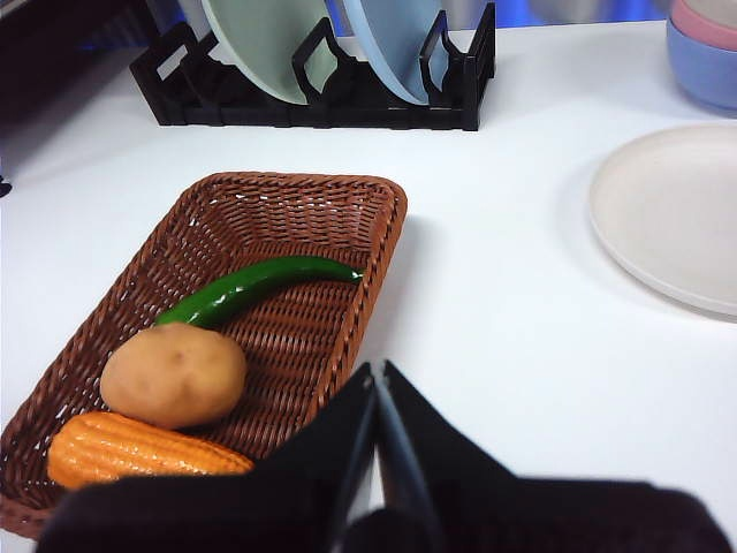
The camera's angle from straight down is 44 deg.
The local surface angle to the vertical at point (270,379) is 90 deg.
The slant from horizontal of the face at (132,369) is 19 deg.
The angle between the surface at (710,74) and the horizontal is 73 deg.
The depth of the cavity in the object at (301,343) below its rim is 5.4 centimeters.
